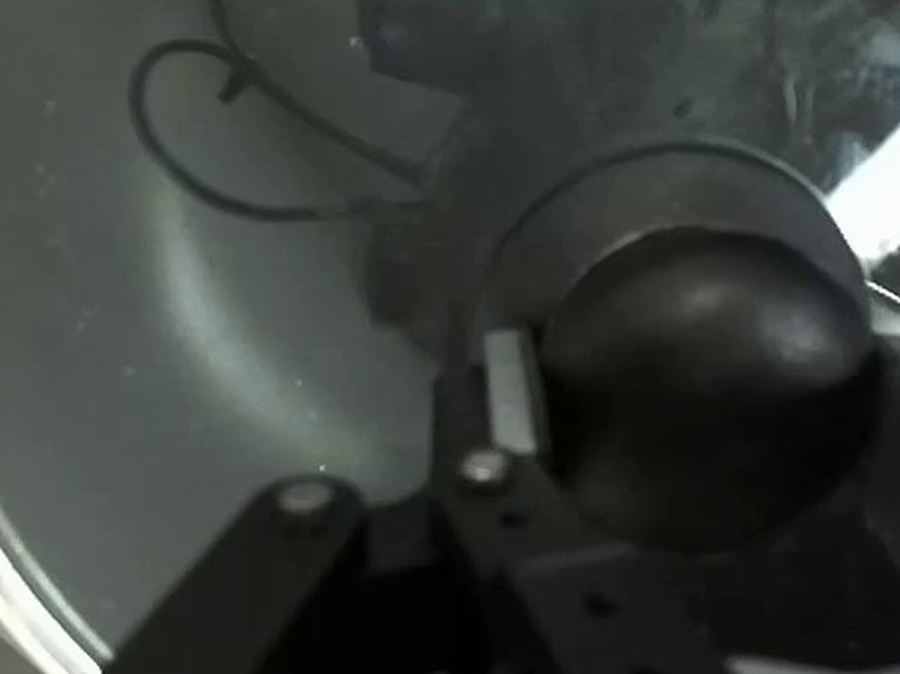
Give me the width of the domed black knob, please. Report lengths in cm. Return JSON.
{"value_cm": 4.2}
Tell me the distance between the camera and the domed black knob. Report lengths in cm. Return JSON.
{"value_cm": 14.7}
